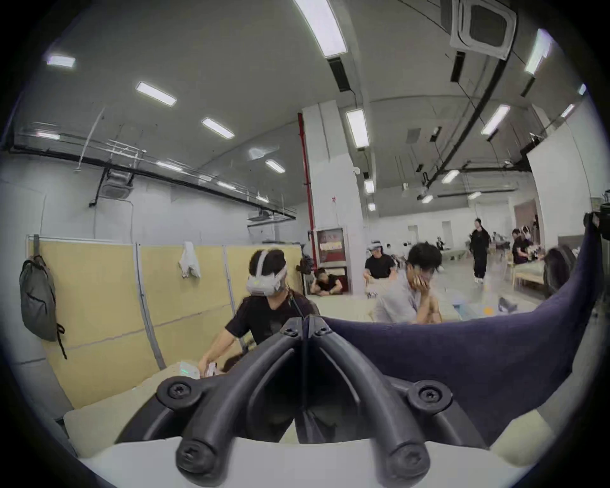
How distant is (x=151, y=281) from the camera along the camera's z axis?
42.17 inches

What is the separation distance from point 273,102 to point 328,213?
3410 millimetres

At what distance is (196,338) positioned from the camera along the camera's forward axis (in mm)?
1327

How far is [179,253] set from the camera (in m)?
1.38

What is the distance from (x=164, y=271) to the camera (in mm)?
1197

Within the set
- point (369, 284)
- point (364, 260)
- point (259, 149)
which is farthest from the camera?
point (259, 149)

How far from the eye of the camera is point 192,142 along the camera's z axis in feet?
15.51

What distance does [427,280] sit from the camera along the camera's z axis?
893mm

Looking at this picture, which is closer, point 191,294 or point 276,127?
point 191,294

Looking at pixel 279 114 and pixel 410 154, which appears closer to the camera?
pixel 279 114

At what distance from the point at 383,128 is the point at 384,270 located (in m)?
5.18

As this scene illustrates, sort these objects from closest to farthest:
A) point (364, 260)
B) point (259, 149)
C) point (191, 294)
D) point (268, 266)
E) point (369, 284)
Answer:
point (268, 266) < point (191, 294) < point (369, 284) < point (364, 260) < point (259, 149)

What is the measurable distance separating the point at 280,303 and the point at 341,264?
9.009ft

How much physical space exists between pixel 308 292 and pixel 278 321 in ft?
7.43

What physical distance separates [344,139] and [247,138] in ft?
11.24

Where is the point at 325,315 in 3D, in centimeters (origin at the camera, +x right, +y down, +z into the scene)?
(23.1, 80.0, 192.2)

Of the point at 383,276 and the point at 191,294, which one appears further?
the point at 383,276

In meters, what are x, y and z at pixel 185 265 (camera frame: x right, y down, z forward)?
(-1.065, 0.184, 1.381)

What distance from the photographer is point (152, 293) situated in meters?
1.06

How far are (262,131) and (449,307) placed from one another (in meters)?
6.31

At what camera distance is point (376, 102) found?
3.76 m

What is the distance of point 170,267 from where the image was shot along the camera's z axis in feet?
4.16

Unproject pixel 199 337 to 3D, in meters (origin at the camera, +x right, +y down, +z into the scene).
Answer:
(-0.987, 0.874, 1.366)
